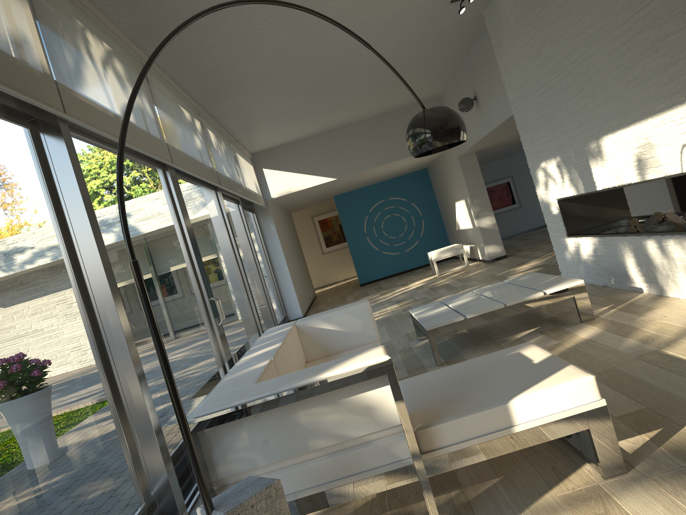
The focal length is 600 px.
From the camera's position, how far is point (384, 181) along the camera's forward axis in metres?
14.0

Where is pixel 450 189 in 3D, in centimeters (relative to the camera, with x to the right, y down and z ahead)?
(216, -137, 1204)

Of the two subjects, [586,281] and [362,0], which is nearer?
[362,0]

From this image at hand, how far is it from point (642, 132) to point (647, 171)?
0.28m

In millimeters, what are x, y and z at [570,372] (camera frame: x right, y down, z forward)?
(854, 430, 2270)

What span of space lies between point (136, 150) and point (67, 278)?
140cm

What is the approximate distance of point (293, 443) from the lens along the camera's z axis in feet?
7.10

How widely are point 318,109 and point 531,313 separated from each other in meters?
4.76

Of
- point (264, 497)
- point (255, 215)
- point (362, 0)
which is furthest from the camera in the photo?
point (255, 215)

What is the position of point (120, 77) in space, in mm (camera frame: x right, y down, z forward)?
(-1526, -1233, 4119)

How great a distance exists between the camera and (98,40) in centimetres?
388

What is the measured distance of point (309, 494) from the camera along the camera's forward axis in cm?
217

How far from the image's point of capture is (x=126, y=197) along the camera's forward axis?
3740mm

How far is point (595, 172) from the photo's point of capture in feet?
16.6

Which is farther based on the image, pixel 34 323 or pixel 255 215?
pixel 255 215

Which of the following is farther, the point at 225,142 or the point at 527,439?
the point at 225,142

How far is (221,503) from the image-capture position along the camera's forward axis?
172 cm

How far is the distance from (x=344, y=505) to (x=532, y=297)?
8.04 feet

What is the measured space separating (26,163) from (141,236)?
1077 mm

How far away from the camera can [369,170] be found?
1082cm

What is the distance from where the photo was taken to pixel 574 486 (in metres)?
2.19

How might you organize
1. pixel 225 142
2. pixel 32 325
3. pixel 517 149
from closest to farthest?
pixel 32 325, pixel 225 142, pixel 517 149

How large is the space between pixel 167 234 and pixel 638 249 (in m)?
3.60
